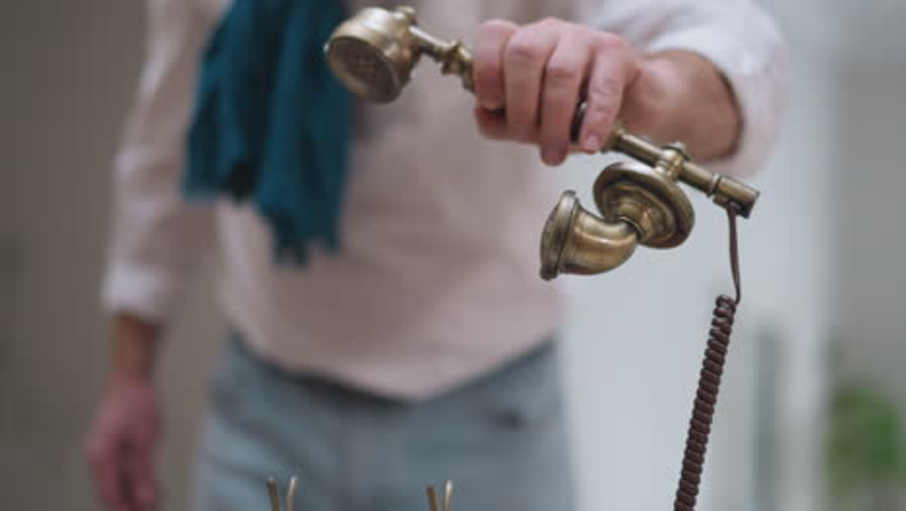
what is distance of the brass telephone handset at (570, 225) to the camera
61.1 cm
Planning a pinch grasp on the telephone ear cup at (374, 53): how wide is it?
5.0 cm
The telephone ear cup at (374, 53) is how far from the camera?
69.7 cm
